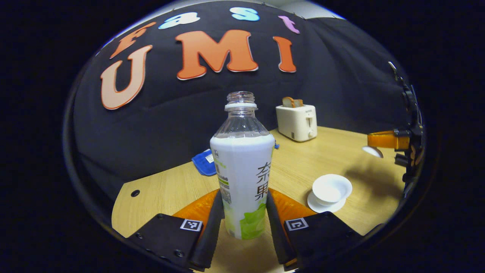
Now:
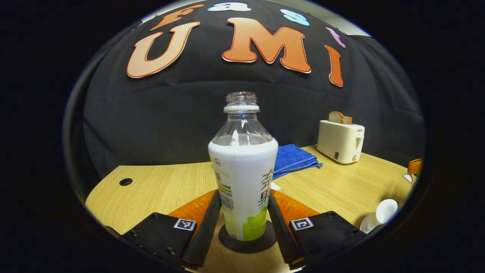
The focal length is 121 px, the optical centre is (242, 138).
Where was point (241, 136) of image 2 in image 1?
moved
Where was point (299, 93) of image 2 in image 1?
[252, 90]
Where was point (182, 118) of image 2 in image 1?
[160, 137]
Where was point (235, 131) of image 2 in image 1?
moved
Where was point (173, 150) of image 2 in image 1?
[162, 166]
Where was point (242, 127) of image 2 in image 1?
moved
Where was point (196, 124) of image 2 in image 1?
[173, 139]
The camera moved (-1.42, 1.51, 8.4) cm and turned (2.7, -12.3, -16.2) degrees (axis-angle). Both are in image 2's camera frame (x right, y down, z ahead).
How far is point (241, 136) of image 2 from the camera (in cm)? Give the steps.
Match in image 1: it moved, so can't triangulate
Estimated depth ≈ 8.9 cm
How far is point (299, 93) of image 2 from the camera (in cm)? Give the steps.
Match in image 1: (252, 90)
Lens distortion: too large to triangulate
Estimated depth ≈ 44.3 cm
